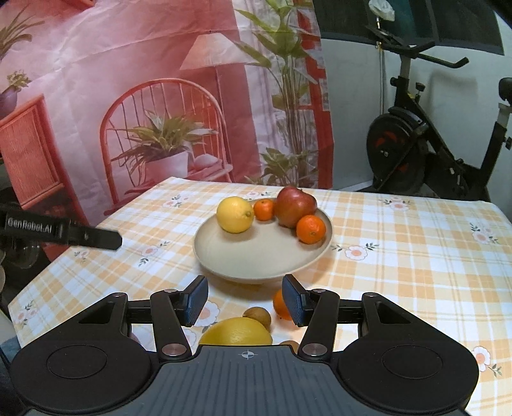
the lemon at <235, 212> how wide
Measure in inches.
Looks like 2.3 in.

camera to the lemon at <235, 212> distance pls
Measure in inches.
Roughly 13.7 in.

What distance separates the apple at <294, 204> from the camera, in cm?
I'd say 32.9 cm.

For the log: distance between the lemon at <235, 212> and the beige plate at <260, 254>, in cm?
Approximately 7.1 cm.

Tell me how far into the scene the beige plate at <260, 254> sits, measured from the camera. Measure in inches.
Somewhere near 12.8 in.

